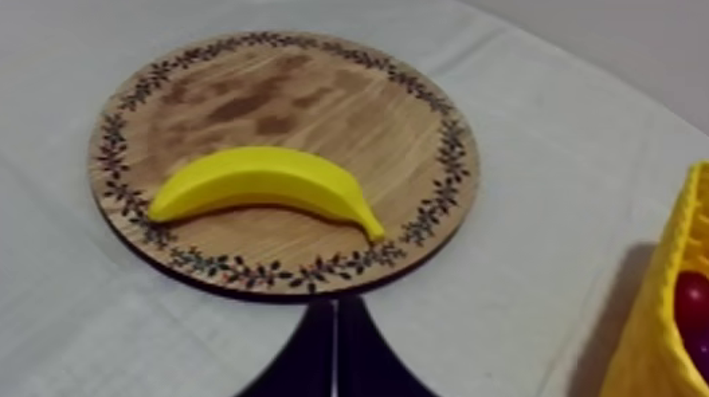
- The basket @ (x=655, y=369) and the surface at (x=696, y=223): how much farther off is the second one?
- That's about 12 centimetres.
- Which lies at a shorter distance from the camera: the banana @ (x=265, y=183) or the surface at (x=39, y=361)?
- I'd say the surface at (x=39, y=361).
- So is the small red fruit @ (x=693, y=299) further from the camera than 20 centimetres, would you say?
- yes
